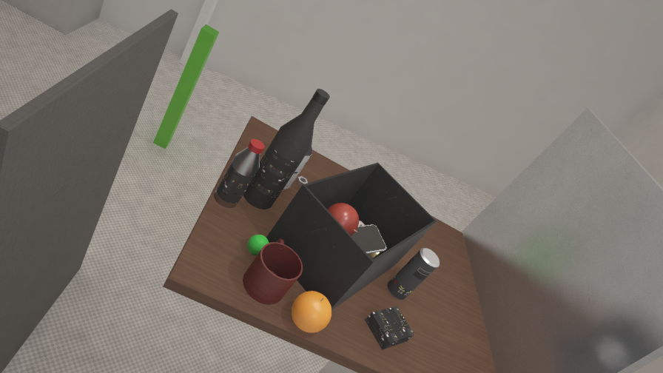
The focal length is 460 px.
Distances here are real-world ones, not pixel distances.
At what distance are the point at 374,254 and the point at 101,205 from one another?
96.5 cm

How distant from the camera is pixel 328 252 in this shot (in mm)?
885

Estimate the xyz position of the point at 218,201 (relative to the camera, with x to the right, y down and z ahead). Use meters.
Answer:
(-0.239, 0.032, 0.983)

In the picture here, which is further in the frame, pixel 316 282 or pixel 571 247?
pixel 571 247

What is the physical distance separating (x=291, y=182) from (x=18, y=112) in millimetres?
594

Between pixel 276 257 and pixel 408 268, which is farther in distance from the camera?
pixel 408 268

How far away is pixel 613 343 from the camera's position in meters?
0.85

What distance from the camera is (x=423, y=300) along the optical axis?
1.12m

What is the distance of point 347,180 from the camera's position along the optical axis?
3.456 feet

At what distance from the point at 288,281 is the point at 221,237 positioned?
7.24 inches

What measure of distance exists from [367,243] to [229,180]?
1.090 ft

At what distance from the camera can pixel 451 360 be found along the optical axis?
3.341 ft

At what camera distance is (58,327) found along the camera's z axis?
1553 millimetres

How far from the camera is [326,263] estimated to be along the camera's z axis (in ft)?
2.93

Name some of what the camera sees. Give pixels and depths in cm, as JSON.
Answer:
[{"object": "box", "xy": [389, 327], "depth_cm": 94.6}, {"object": "mug", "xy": [266, 281], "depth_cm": 82.3}, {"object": "bottle", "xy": [239, 175], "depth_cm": 93.7}, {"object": "can", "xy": [413, 274], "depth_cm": 102.4}]

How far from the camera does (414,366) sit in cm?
94.5

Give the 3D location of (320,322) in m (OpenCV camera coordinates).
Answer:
(-0.020, 0.241, 0.825)

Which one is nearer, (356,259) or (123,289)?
(356,259)
